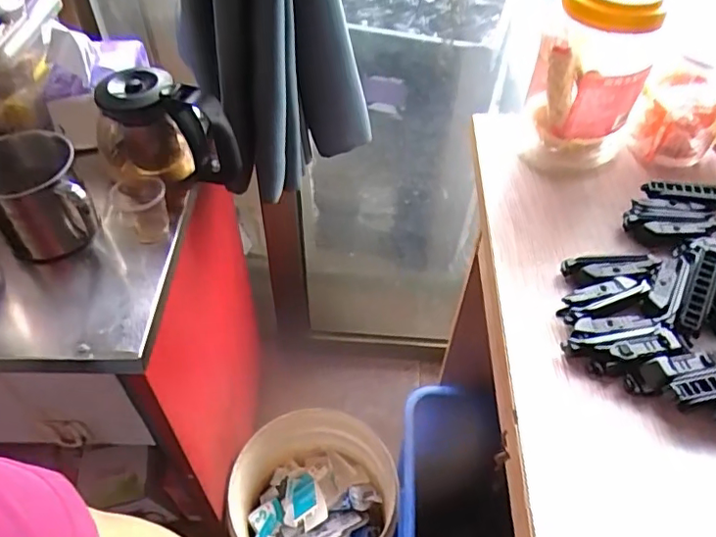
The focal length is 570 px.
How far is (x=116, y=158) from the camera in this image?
2.079 ft

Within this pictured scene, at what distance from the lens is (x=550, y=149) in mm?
562

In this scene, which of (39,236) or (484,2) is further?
(484,2)

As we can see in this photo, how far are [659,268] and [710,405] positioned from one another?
0.122m

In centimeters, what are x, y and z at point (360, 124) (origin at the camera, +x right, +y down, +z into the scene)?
(0.3, -16.9, 67.0)

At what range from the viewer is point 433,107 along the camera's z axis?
83.0 cm

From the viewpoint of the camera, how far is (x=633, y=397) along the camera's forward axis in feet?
1.340

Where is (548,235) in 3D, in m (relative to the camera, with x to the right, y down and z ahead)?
(0.172, -0.029, 0.514)

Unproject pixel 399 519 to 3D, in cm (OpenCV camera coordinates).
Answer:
(5.9, 36.1, 82.0)

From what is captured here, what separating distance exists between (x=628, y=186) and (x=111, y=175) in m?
0.532

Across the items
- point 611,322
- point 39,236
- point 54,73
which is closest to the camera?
point 611,322

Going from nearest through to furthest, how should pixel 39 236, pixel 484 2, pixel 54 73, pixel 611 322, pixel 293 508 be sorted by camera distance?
1. pixel 611 322
2. pixel 39 236
3. pixel 54 73
4. pixel 293 508
5. pixel 484 2

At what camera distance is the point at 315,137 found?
79.8 cm

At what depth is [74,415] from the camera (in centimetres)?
59.6

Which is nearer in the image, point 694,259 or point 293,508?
point 694,259

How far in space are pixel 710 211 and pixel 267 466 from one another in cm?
79.9

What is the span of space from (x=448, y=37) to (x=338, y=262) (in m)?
0.572

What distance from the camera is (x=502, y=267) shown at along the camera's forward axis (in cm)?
47.9

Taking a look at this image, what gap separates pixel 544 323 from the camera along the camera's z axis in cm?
44.4

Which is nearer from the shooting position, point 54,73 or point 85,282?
point 85,282

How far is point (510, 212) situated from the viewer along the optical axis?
0.521 meters

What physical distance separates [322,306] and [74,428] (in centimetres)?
89.2

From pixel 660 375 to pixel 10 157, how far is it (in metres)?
0.608
